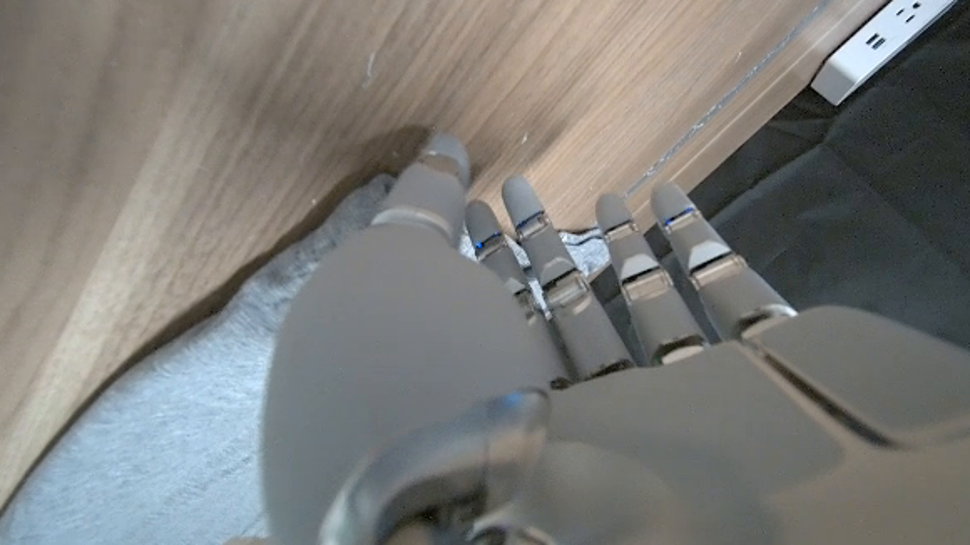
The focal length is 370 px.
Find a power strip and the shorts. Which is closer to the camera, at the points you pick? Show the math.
Power strip: at (900, 27), depth ≈ 43.9 cm
Shorts: at (154, 452), depth ≈ 18.0 cm
Depths: 18.0 < 43.9
Closer: shorts
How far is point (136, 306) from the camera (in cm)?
12.3
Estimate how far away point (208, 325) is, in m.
0.141
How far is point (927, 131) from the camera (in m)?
0.475
